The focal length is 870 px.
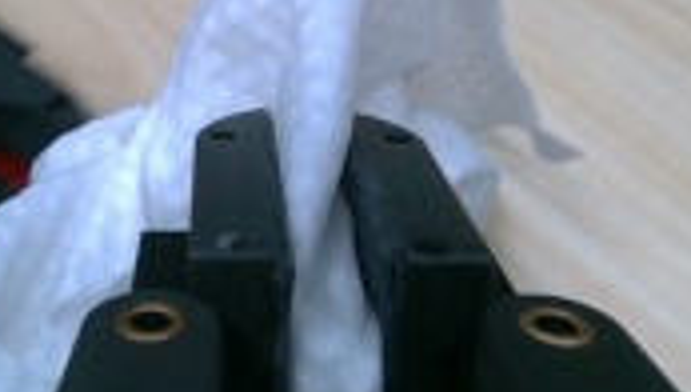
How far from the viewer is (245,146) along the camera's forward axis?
8.7 centimetres

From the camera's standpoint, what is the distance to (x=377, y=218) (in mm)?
82

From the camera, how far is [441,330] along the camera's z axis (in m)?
0.076

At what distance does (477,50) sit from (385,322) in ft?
0.170

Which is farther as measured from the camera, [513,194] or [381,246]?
[513,194]

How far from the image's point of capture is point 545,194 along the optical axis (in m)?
0.168

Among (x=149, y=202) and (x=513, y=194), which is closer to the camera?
(x=149, y=202)

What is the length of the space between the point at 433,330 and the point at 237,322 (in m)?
0.016

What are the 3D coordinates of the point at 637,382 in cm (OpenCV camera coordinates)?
(2.0, 1.3, 6.5)

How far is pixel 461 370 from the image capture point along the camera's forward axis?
0.076 metres

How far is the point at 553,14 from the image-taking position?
193mm

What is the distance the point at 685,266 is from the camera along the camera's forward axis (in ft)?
0.528

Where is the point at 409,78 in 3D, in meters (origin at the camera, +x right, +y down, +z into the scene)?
(0.008, -0.015, 0.112)

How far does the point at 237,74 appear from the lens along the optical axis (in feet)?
0.302

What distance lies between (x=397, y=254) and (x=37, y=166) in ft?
0.213

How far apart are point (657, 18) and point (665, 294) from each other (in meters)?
0.065
